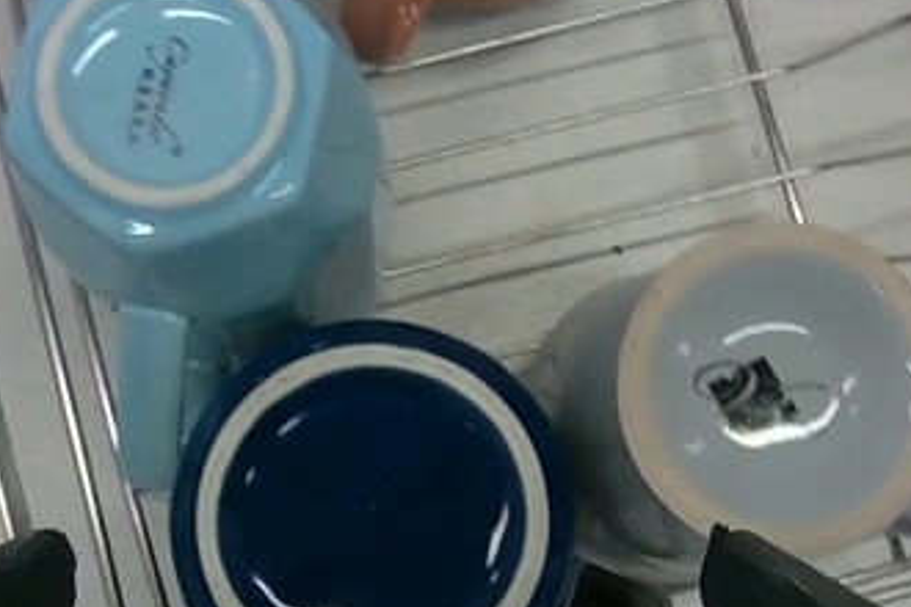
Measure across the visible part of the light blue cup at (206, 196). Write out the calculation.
Actual size ~ 6.9 cm
Edges: (53, 252), (380, 133)
Size in the image = sqrt((380 - 53)**2 + (252 - 133)**2) = 348 px
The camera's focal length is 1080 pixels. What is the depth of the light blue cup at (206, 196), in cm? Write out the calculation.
Depth = focal length * actual size / size in the image = 1080 * 6.9 / 348 = 21.4 cm
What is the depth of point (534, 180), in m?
0.335
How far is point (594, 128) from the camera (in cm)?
33.7
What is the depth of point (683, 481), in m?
0.206
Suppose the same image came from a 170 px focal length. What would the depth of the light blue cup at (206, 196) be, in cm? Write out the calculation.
Depth = focal length * actual size / size in the image = 170 * 6.9 / 348 = 3.4 cm
